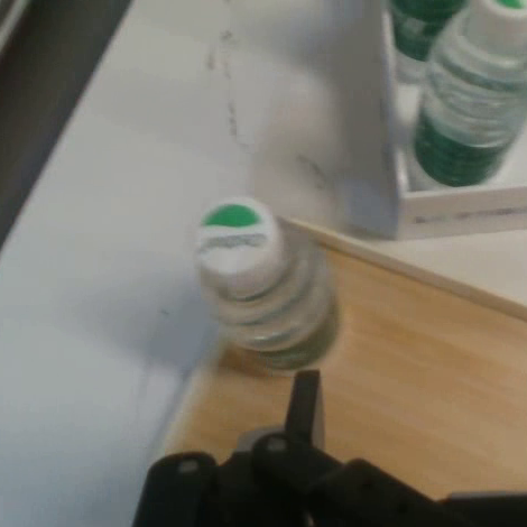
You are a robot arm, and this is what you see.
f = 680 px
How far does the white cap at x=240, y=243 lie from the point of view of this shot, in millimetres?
About 248 millimetres
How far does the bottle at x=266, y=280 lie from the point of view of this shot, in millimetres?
About 263 millimetres
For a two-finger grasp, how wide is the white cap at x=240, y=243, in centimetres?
About 3.2 centimetres
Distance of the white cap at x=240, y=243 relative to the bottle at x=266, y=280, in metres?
About 0.022 metres
